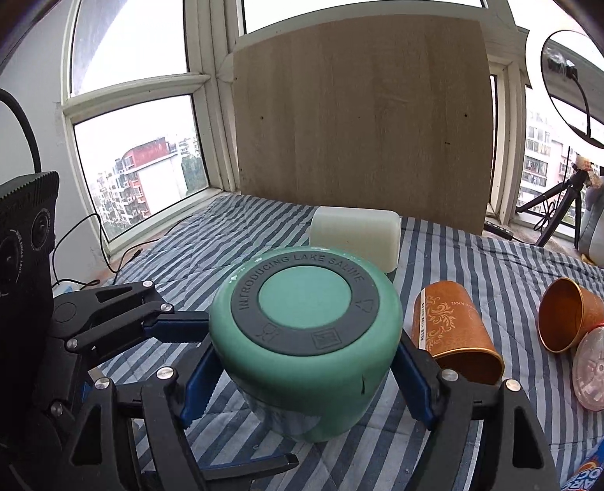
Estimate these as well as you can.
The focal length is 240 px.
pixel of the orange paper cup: [455, 334]
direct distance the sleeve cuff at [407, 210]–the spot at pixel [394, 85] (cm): Not in view.
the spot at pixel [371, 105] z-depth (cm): 36.4
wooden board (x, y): [360, 127]
